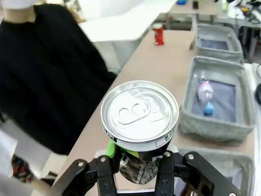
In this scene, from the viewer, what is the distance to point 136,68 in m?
0.709

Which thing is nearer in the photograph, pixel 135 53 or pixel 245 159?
pixel 245 159

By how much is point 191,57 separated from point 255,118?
456 millimetres

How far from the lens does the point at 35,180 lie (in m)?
0.785

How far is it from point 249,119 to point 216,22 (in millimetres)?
1642

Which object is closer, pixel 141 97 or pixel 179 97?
pixel 141 97

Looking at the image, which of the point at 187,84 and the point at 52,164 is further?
the point at 52,164

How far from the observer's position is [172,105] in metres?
0.105

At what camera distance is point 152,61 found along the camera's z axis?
716mm

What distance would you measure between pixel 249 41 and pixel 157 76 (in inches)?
67.01

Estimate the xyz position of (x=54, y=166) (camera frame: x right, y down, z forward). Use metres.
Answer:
(-0.851, 0.733, 1.379)

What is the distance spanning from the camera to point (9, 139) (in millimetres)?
621

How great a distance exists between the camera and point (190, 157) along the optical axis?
97mm

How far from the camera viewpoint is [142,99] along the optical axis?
11.1cm

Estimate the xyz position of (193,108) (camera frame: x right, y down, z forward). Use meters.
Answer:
(0.212, 0.029, 0.468)

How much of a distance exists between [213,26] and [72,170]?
0.910 m

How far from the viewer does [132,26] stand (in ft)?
3.666
